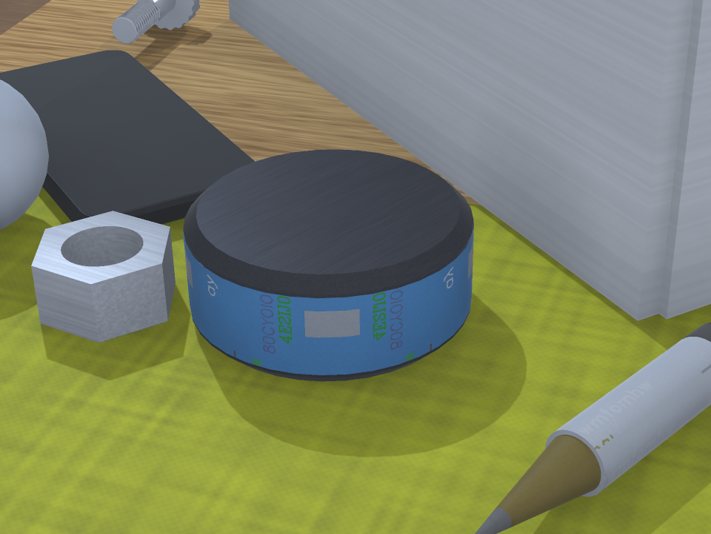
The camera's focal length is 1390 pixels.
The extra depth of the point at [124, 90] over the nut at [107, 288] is fourteen centimetres.
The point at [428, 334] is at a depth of thirty-nine centimetres.
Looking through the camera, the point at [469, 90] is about forty-six centimetres away.
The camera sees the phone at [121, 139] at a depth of fifty-one centimetres.
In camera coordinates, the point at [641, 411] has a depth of thirty-five centimetres.
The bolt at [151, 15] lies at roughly fifty-nine centimetres from the camera.
